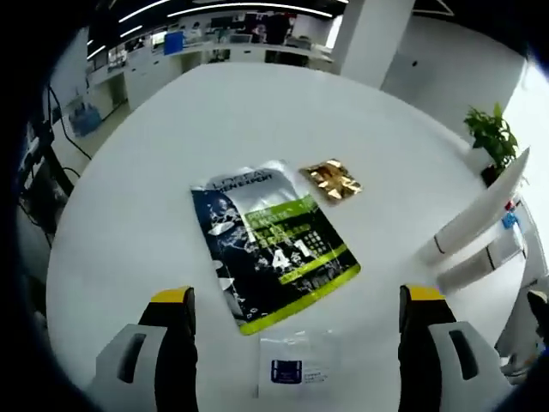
### Which of the dark green-and-black pack @ (270, 245) and the gold packet @ (333, 180) is at the greater distance from the camera? Answer in a sentence.
The gold packet sits farther back.

### Is the surface at (373, 291) farther from the camera than the surface at (334, 355), or is it the other way around? Answer in a sentence.
The surface at (373, 291) is the farther one.

### Camera distance of the surface at (282, 241)? Give it in millimeters. Roughly is fine. Tell me briefly.
Estimated at 156 millimetres.

### I'm wondering how far the dark green-and-black pack @ (270, 245) is from the gold packet @ (333, 180). Give it in millimeters. Roughly is fine. Tell me briefly.
roughly 114 millimetres

### Which of the surface at (177, 113) and the surface at (289, 261) is at the front, depth-wise? Answer in a sentence.
The surface at (289, 261) is nearer.

### Tell me if the surface at (189, 202) is nearer to the camera than 70 millimetres. Yes or no?
No.

### How much distance separates the camera from the surface at (314, 280)? Give it in millimeters. Roughly is fine. Tell me briefly.
Looks like 141 millimetres.

### What is the true 3D distance from the surface at (282, 241) to the surface at (314, 280)? Give it in millimeters. Roughly is fine. Tell me briefly.
~43 millimetres

